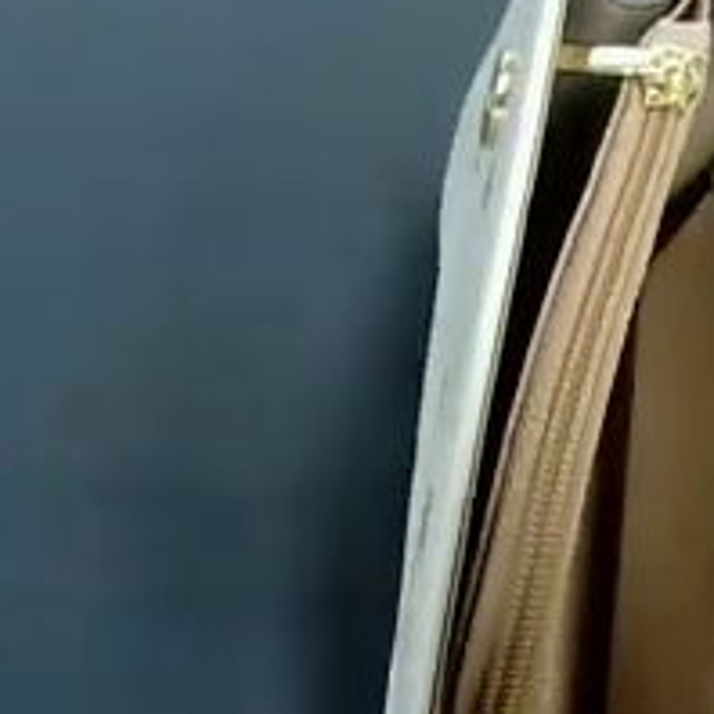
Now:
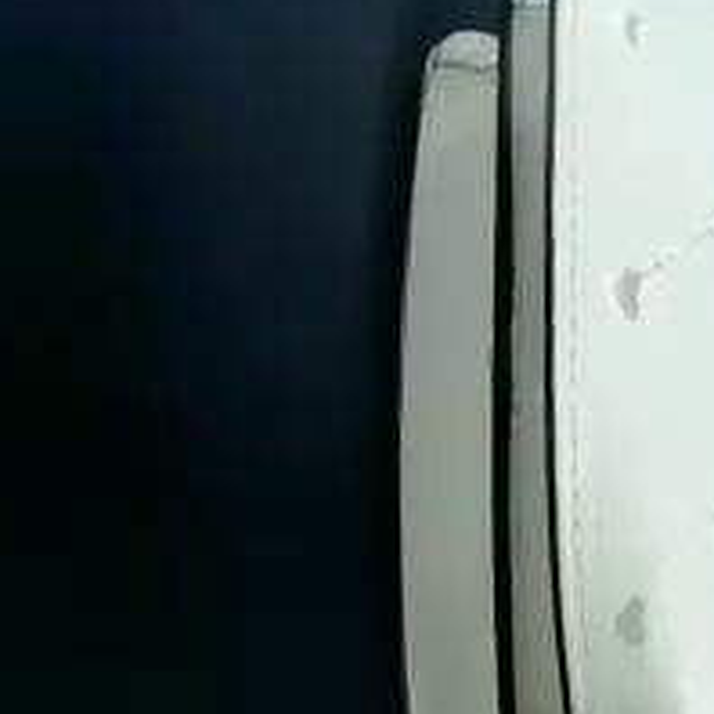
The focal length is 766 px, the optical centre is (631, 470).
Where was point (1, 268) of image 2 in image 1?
[31, 341]
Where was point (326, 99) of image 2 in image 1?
[260, 224]
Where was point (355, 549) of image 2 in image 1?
[243, 553]
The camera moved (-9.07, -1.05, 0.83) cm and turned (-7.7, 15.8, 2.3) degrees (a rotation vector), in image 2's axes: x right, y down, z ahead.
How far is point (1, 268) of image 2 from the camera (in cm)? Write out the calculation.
Match in image 1: (31, 341)
Lens distortion: too large to triangulate
Depth by eye ≈ 9.1 cm
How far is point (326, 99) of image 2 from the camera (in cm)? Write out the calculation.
Match in image 1: (260, 224)
Lens distortion: too large to triangulate
Depth by eye ≈ 13.4 cm
